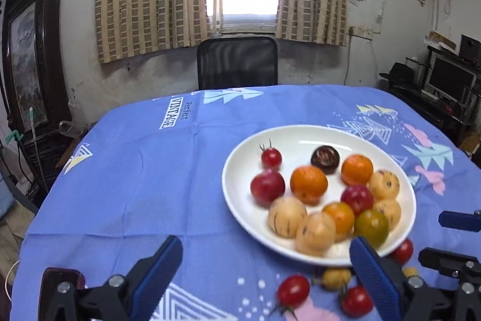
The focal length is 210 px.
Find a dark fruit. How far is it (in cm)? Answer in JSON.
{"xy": [268, 185], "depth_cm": 23.6}
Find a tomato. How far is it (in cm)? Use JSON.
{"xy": [356, 303], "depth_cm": 14.9}
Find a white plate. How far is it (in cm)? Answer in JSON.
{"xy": [295, 141], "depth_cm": 34.8}
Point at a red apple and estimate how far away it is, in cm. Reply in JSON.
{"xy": [356, 196], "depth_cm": 22.0}
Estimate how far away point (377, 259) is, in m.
0.08
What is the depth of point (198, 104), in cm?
49.2
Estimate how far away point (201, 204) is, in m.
0.26
